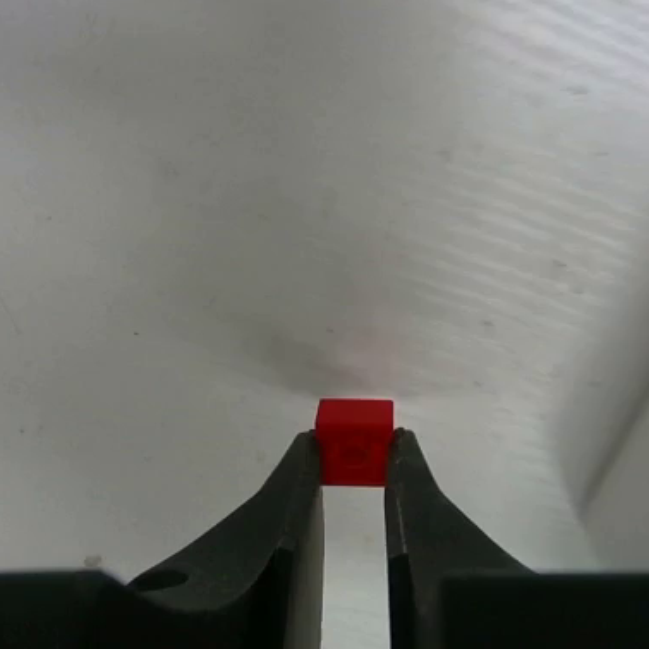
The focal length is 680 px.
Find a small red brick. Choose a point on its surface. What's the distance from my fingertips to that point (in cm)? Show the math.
Where the fingertips would meet: pixel (360, 446), depth ≈ 14.9 cm
Small red brick: pixel (354, 421), depth ≈ 13.9 cm
Forward = object depth − fingertip depth = 13.9 − 14.9 = -1.0 cm
Right of the fingertips ≈ -0.1 cm
Down from the fingertips ≈ -0.6 cm
Straight-line distance = √(forward² + right² + down²) = √((-1.0)² + (-0.1)² + (-0.6)²) = 1.2 cm
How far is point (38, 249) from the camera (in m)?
0.15
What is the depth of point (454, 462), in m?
0.17
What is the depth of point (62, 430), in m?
0.17
